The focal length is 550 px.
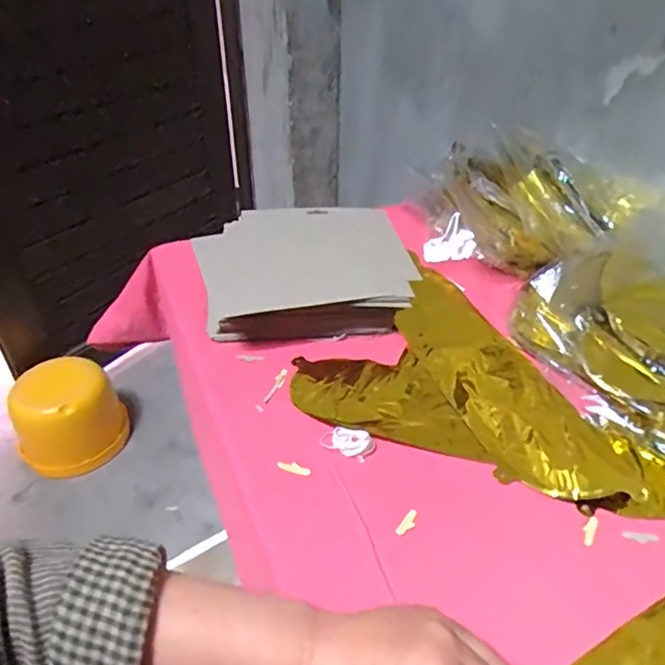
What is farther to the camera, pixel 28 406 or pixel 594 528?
pixel 28 406

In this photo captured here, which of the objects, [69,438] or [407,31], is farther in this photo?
[69,438]

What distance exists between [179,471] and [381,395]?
102.7cm

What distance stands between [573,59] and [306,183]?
787mm

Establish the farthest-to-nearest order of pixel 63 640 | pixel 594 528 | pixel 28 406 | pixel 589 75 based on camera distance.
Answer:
1. pixel 28 406
2. pixel 589 75
3. pixel 594 528
4. pixel 63 640

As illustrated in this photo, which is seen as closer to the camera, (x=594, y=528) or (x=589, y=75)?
(x=594, y=528)

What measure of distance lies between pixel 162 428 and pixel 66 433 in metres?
0.233

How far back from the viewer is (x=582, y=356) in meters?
0.553

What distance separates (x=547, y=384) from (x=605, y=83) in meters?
0.429

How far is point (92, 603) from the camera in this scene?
28.9 cm

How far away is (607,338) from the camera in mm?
557

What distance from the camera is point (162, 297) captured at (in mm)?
716

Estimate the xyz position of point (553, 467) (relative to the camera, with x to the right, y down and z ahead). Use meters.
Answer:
(0.187, 0.114, 0.461)

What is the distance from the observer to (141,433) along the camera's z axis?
1.445m

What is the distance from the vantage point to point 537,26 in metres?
0.786

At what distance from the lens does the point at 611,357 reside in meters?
0.546

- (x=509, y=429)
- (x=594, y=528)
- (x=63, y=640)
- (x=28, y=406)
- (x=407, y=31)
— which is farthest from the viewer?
(x=28, y=406)

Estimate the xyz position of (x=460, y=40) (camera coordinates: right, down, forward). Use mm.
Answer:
(230, -524, 978)

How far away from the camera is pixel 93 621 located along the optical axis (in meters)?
0.285

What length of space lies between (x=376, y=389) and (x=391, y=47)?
2.929ft

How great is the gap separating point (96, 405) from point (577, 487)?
120.3cm

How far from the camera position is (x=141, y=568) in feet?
1.010

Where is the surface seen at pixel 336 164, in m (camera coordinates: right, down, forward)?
(0.012, -0.436, 1.418)
